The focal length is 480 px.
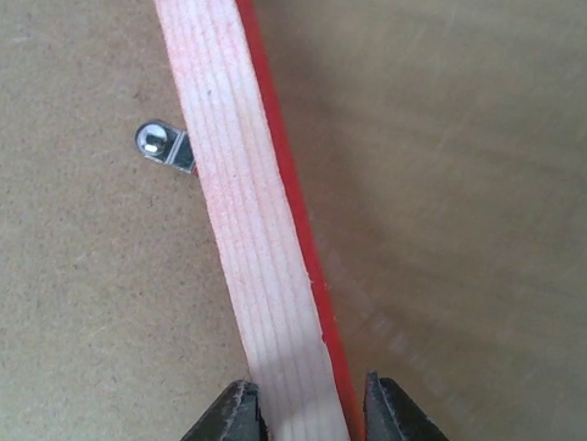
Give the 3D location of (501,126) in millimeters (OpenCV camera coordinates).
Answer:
(43, -19, 98)

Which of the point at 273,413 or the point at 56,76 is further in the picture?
the point at 56,76

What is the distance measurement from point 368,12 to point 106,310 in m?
0.087

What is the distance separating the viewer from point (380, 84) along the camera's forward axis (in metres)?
0.102

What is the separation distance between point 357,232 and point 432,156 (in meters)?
0.022

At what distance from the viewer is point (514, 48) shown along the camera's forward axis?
0.320ft

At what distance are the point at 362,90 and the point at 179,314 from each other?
6.3 cm

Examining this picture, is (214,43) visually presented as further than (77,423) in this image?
No

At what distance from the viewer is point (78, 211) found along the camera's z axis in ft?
0.359

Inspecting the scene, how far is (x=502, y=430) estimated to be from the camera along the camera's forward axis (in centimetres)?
9.6

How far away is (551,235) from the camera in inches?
3.75

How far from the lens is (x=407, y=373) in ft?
0.328

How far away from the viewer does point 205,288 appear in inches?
4.10

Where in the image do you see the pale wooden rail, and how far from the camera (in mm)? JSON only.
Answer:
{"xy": [241, 229], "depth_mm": 86}

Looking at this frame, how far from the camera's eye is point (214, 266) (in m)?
0.103

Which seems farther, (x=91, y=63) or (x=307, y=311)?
(x=91, y=63)

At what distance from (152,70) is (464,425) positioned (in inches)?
4.00

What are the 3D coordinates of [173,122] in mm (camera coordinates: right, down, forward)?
(-26, -21, 106)
